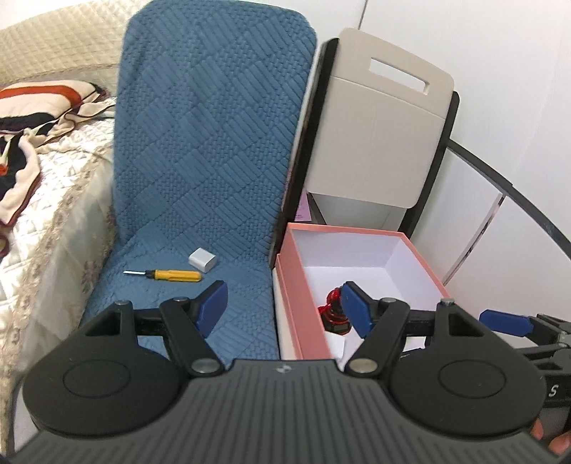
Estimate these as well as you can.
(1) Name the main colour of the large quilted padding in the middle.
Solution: Blue
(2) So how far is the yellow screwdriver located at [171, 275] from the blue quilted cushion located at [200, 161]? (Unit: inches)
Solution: 9.6
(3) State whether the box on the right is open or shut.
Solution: The box is open, with its inside visible.
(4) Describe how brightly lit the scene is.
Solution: Bright and evenly lit
